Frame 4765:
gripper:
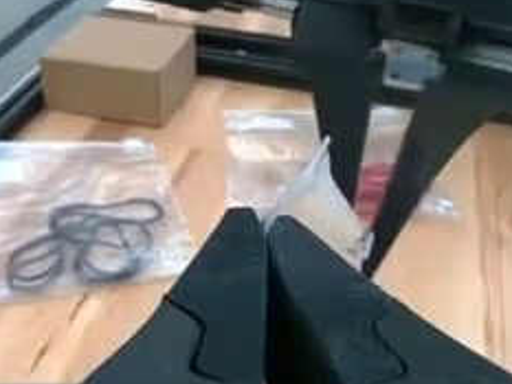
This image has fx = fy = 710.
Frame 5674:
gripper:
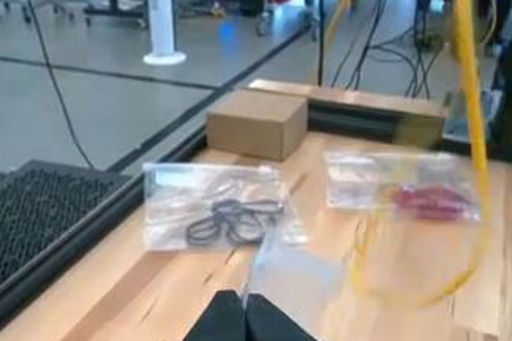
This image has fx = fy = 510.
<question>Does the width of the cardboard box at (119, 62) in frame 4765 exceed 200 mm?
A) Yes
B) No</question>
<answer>B</answer>
